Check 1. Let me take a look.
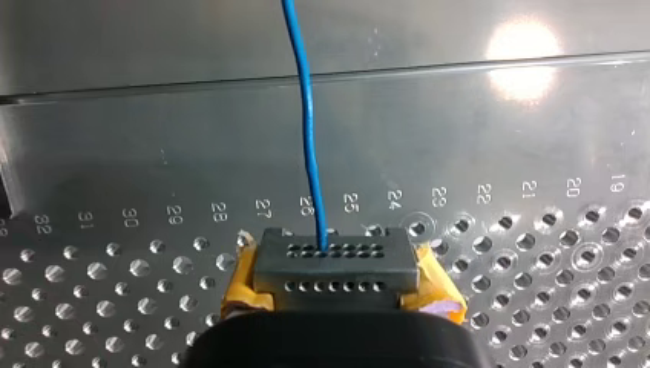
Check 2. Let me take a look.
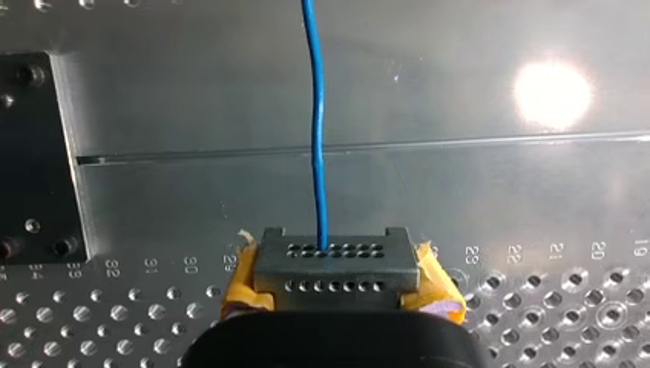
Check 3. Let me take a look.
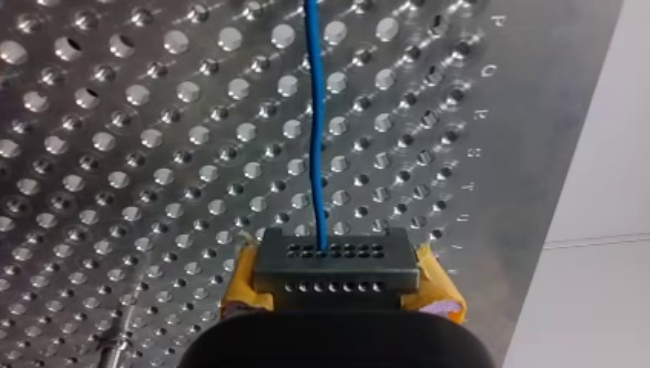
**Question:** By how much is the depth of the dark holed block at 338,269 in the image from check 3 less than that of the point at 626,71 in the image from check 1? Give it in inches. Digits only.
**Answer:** 3.1

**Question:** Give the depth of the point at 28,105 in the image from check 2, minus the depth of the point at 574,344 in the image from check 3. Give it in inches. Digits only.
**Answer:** -24.1

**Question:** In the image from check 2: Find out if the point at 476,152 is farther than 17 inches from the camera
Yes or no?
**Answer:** no

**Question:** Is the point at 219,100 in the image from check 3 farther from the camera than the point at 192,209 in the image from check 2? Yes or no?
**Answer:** no

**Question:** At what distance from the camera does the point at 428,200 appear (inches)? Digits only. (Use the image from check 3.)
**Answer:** 9.1

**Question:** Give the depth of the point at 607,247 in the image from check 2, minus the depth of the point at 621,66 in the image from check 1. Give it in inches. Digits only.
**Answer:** 1.2

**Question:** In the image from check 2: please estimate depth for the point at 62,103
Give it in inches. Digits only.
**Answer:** 8.4

